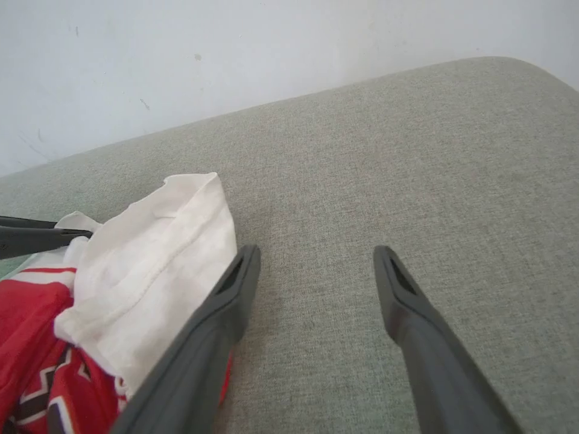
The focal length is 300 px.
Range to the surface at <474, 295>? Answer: 15.4 cm
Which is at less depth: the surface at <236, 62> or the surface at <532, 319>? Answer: the surface at <532, 319>
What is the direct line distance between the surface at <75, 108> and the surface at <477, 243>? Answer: 63.6 cm
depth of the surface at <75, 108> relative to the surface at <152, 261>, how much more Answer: 37.1 cm
